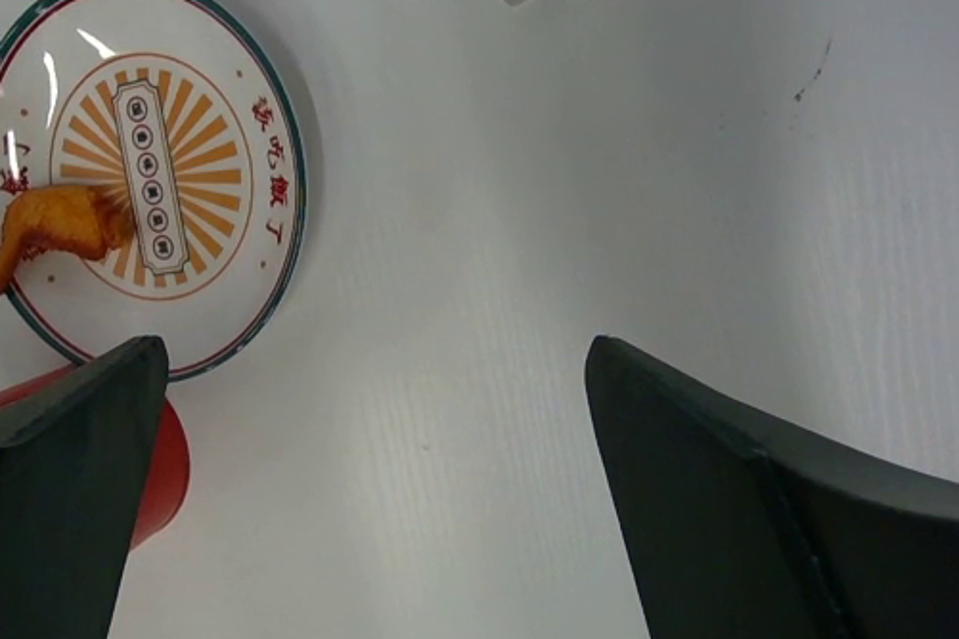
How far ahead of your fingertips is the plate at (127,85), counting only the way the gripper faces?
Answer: ~225 millimeters
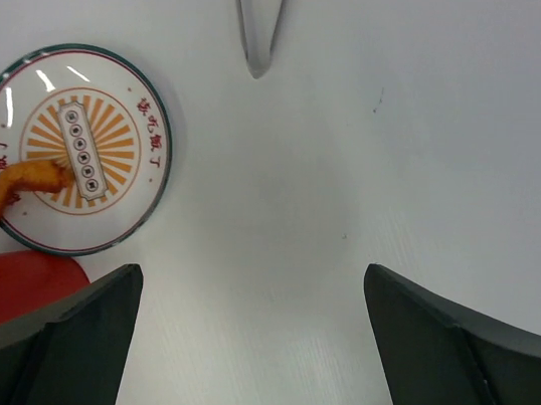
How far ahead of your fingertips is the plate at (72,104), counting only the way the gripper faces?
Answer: ~255 millimeters
